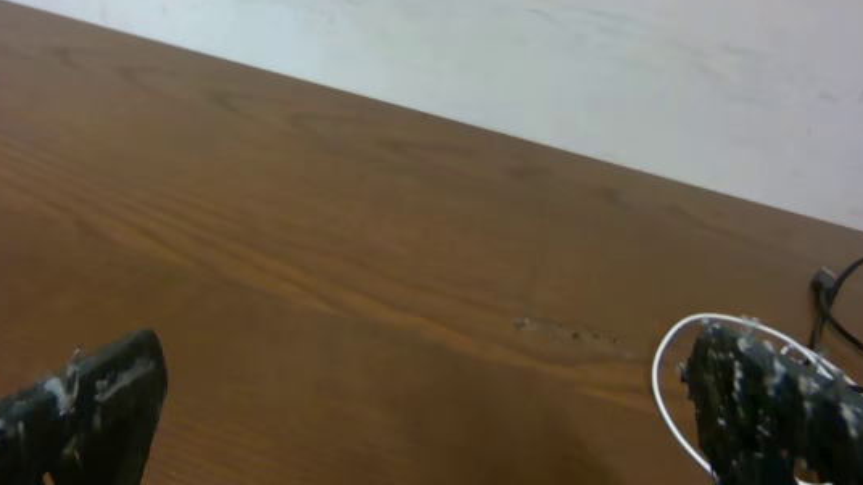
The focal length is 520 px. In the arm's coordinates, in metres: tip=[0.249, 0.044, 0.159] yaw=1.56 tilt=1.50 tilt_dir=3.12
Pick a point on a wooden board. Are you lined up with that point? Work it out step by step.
Wooden board: at (411, 282)
Going straight down, the gripper lands: below the image
Offset right in the image ~ 0.021 m
Offset up in the image ~ 0.224 m
Image right, in the arm's axes = (cos(yaw), sin(yaw)) = (cos(1.56), sin(1.56)) = (0.011, 1.000)
Image up, in the arm's axes = (-sin(yaw), cos(yaw)) = (-1.000, 0.011)
Move = offset right * image right + offset up * image up = 0.021 * (0.011, 1.000) + 0.224 * (-1.000, 0.011) = (-0.224, 0.023) m
New position = tip + move = (0.249, 0.044) + (-0.224, 0.023) = (0.025, 0.067) m
Length of the move = sqrt((-0.224)**2 + 0.023**2) = 0.225 m
Lined up (within 0.02 m)? 0.225 >= 0.02, so no
